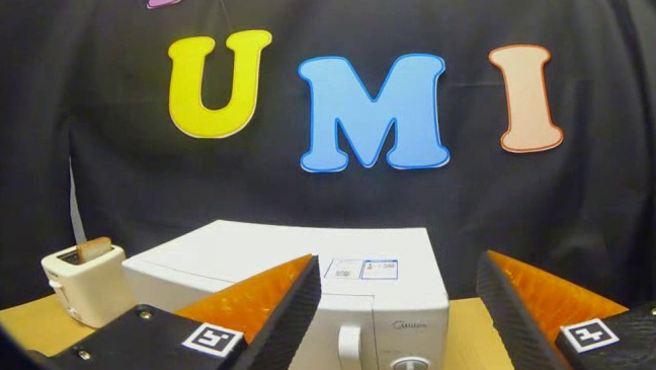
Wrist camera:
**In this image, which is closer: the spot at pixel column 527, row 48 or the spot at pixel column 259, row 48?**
The spot at pixel column 527, row 48

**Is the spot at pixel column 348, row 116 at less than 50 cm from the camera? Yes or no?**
No

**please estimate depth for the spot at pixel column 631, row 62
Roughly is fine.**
45 cm

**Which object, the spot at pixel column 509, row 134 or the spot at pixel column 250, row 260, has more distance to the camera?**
The spot at pixel column 509, row 134

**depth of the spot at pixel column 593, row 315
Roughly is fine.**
8 cm

